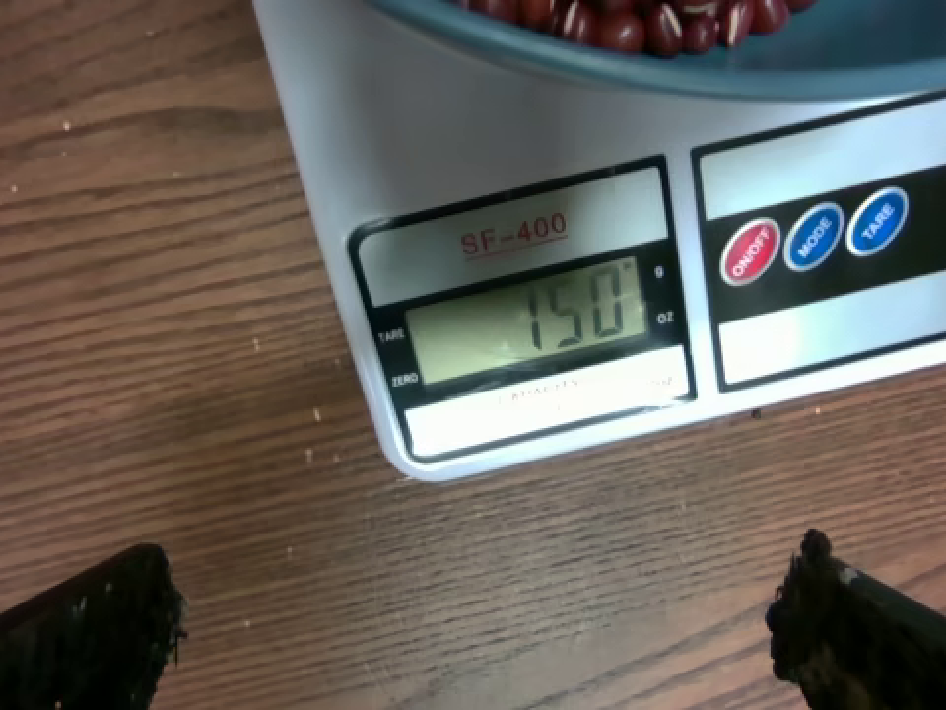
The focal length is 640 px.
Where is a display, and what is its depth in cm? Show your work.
Location: (570, 312)
Edges: (413, 349), (641, 294)
Size in the image = √((641 − 413)² + (349 − 294)²) = 235 px
Real size ≈ 5.2 cm
Distance from the camera = focal length × real size / size in the image = 640 × 5.2 / 235 = 14.2 cm
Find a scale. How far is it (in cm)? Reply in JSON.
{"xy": [631, 265], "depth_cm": 13.9}
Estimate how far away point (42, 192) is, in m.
0.149
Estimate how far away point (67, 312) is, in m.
0.155
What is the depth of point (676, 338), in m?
0.145
